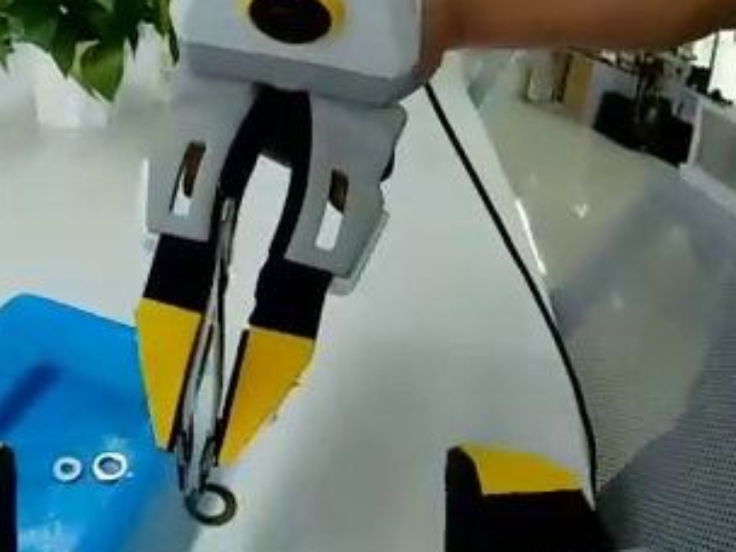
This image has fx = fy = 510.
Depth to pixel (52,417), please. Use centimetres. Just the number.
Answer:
23.6
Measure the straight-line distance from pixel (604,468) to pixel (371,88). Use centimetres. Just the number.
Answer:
35.0
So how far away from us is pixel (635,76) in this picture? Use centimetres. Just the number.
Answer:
430.4
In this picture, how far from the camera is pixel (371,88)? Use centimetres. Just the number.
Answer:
15.7
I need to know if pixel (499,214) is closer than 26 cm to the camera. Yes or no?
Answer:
No.
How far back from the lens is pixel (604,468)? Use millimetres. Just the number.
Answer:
358
